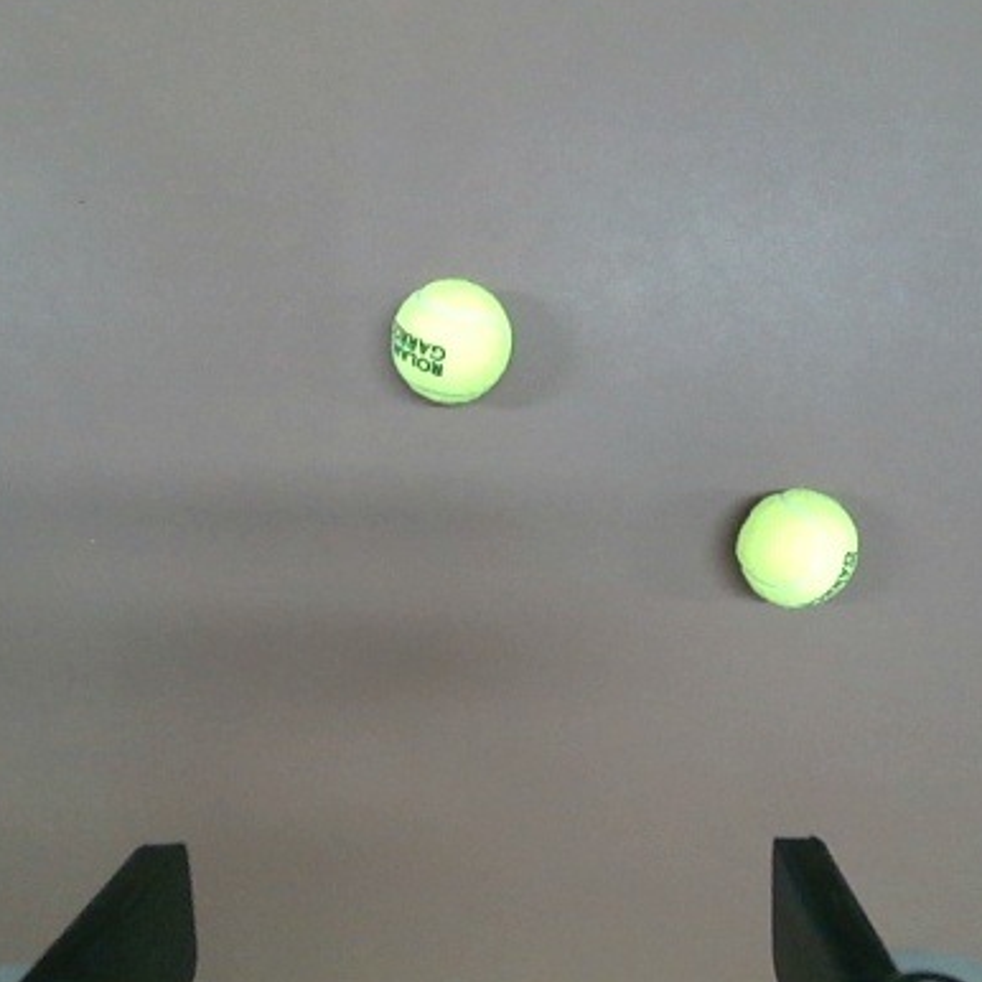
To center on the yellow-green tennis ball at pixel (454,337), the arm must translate left.
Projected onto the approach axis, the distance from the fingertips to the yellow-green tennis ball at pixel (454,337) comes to 38.0 centimeters.
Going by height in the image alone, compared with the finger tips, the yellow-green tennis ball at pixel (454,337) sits higher.
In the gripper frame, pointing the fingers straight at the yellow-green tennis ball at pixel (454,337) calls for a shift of 3.6 centimeters left and 10.4 centimeters up.
